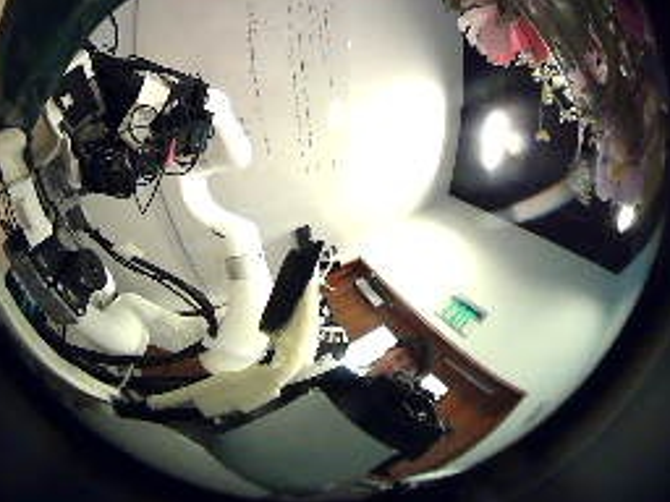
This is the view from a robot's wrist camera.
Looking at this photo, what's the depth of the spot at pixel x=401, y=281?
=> 1.624 m
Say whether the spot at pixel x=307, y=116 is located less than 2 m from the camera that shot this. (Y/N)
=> Y
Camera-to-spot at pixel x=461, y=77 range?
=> 1.308 m
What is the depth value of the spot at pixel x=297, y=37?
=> 0.569 m
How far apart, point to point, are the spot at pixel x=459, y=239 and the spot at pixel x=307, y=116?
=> 1.756 m
